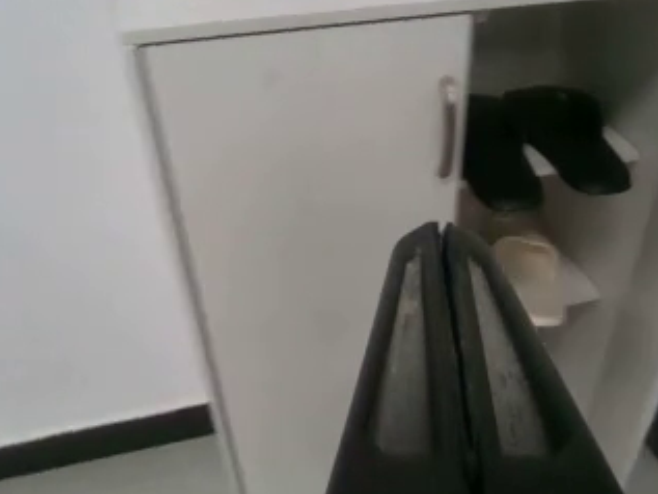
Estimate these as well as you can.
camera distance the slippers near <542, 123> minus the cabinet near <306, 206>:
0.165 metres
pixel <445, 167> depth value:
0.513 metres
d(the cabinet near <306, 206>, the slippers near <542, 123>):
0.300 metres
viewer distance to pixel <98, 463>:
0.983 metres
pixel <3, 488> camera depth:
0.960 metres
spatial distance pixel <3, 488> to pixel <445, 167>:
0.803 metres
